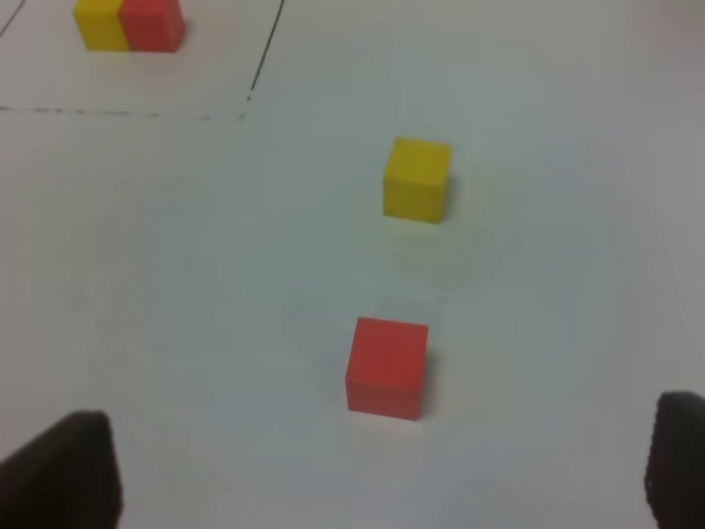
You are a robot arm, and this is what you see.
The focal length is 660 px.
Question: Length of the straight line joining point x=461, y=423 and the yellow cube at x=418, y=180? I need it in millimetres. Format: JSON
Answer: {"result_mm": 161}

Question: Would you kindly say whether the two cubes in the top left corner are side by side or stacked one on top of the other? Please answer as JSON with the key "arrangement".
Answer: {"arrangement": "side by side"}

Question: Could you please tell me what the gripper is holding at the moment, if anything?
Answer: Nothing

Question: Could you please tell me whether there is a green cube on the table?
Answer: No, there isn't.

